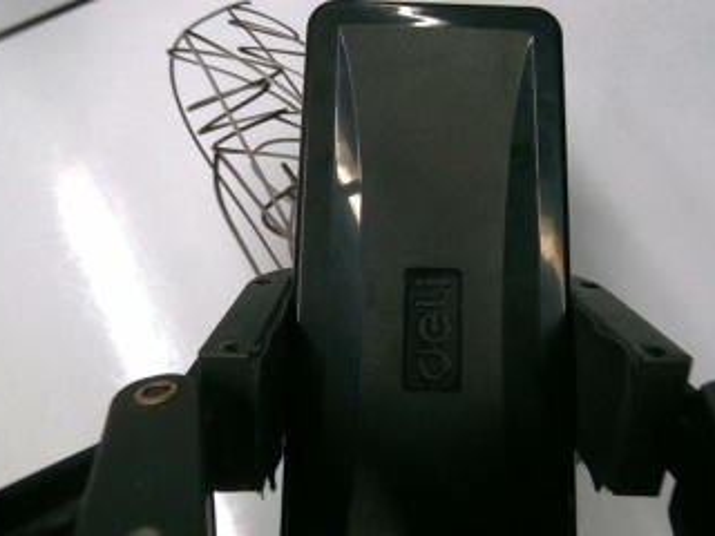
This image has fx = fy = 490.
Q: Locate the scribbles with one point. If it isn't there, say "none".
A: (237, 123)
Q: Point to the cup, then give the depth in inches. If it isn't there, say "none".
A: none
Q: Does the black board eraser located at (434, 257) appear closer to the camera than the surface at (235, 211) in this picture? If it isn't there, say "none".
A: Yep.
